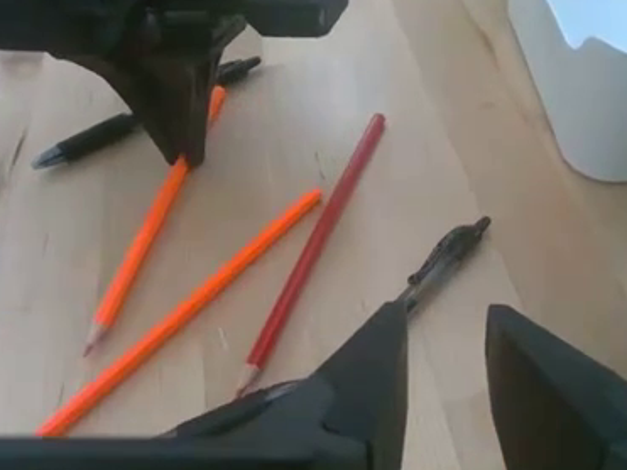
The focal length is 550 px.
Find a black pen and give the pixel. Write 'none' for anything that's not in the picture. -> column 443, row 261
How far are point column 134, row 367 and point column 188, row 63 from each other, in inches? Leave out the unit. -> 5.4
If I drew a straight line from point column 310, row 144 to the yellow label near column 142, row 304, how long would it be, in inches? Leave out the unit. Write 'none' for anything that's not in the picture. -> none
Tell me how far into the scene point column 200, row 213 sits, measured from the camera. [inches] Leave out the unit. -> 11.2
